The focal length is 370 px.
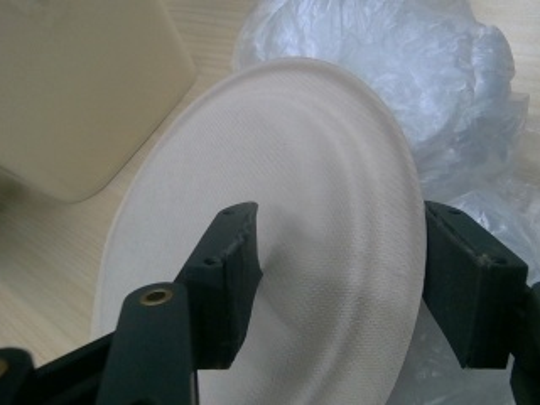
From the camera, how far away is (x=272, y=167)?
0.122 metres

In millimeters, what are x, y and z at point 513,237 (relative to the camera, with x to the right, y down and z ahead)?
(65, 9, 92)

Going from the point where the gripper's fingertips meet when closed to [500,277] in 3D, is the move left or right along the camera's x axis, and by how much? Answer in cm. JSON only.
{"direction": "right", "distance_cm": 2.3}

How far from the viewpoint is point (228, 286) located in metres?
0.076

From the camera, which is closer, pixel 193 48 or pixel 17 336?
pixel 17 336

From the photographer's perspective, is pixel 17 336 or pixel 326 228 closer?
pixel 326 228

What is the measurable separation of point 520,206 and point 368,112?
0.351 feet

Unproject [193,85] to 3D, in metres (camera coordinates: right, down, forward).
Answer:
(-0.057, -0.088, 0.282)

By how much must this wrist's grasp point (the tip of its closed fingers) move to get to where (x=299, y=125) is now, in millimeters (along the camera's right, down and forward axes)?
(-9, -31, 6)

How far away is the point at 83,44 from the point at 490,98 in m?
0.203

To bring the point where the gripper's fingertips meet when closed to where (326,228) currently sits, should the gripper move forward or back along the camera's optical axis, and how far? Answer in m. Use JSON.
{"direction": "back", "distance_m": 0.019}

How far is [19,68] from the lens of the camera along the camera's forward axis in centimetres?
18.8

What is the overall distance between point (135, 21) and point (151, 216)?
129mm

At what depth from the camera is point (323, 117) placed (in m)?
0.110

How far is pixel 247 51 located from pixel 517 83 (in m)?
0.150

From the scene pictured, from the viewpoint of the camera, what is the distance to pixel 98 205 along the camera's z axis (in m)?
0.243

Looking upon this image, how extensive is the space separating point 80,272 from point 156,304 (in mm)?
175

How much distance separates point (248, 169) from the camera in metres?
0.135

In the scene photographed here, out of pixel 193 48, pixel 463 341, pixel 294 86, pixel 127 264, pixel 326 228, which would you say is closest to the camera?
pixel 463 341

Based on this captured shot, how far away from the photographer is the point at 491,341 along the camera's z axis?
6.7 centimetres

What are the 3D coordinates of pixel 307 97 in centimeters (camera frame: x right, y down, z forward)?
(1.3, -3.5, 12.1)

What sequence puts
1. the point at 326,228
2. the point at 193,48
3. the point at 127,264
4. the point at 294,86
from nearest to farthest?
the point at 326,228 → the point at 294,86 → the point at 127,264 → the point at 193,48

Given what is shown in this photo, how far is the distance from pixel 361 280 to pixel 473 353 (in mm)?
26

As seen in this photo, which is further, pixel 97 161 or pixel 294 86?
pixel 97 161

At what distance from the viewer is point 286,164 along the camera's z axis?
11.7 centimetres

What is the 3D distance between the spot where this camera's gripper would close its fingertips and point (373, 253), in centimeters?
3.0

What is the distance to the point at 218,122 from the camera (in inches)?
6.51
